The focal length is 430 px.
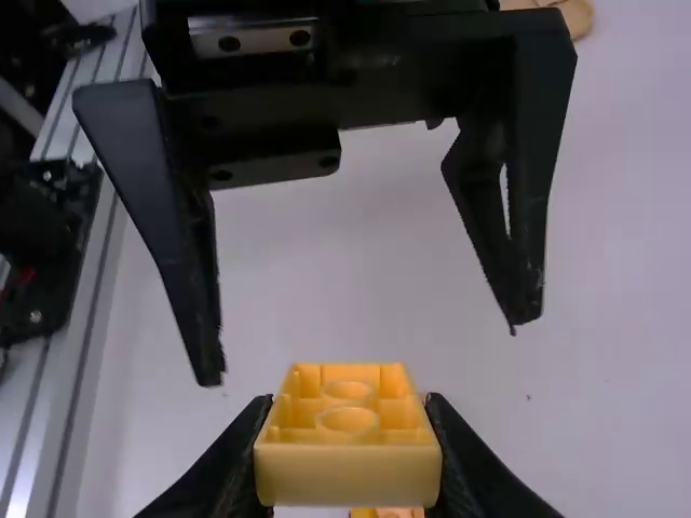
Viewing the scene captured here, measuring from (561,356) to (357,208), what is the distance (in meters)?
0.201

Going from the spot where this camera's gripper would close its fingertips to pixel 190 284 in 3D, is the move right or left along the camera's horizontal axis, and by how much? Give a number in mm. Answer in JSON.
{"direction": "left", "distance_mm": 39}

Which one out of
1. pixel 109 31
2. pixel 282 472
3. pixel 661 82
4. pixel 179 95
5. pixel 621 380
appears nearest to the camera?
pixel 282 472

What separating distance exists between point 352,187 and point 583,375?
24.1 centimetres

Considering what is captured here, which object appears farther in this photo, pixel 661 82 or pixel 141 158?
pixel 661 82

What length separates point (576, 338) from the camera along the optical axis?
27.4 centimetres

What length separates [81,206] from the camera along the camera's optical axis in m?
0.412

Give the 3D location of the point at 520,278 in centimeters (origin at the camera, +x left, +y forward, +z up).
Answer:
(-5.0, 12.2, -0.4)

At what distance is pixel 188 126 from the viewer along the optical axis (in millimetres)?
139

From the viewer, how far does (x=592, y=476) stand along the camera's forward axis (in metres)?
0.234

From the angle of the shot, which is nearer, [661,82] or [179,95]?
[179,95]

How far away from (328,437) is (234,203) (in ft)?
1.232

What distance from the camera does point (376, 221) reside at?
367 mm

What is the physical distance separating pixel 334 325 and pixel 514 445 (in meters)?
0.146

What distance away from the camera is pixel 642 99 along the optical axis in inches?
14.17

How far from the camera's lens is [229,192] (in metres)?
0.438

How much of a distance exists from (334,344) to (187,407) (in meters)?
0.123

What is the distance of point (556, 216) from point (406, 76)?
0.800 ft

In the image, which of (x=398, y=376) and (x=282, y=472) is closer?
(x=282, y=472)

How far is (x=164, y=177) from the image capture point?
10.3cm

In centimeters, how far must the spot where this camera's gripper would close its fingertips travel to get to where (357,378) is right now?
1.7

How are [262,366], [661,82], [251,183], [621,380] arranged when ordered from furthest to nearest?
[661,82] > [262,366] > [621,380] > [251,183]

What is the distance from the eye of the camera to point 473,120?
144mm

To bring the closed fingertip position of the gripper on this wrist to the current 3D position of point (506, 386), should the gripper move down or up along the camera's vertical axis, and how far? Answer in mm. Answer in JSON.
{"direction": "down", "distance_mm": 44}

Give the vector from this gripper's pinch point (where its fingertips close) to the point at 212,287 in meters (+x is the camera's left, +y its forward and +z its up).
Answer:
(0.042, 0.035, 0.028)

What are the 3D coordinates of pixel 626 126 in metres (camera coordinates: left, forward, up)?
(-0.233, 0.350, 0.114)

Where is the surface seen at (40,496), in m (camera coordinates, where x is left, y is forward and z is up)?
(0.211, 0.289, -0.160)
